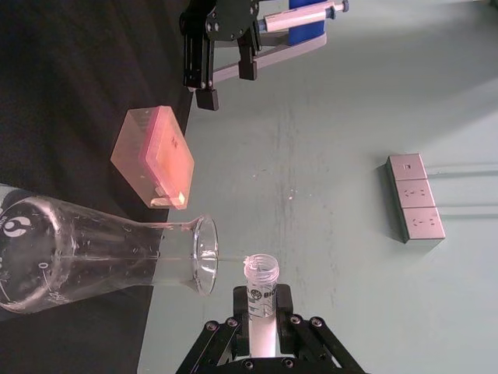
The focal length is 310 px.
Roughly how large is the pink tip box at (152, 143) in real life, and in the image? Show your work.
Real span: about 13.1 cm
Opposite edges: (149, 207), (155, 108)
Apparent span = sqrt((155 - 149)^2 + (207 - 108)^2) = 99 px
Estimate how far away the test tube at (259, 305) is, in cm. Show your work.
Real span: about 1.3 cm
Opposite edges: (248, 305), (275, 305)
Apparent span = 275 - 248 = 27 px
Distance = focal length * real span / apparent span = 310 * 1.3 / 27 = 14.9 cm
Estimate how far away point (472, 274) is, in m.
0.71
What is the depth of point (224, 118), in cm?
104.8
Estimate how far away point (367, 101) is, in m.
1.01
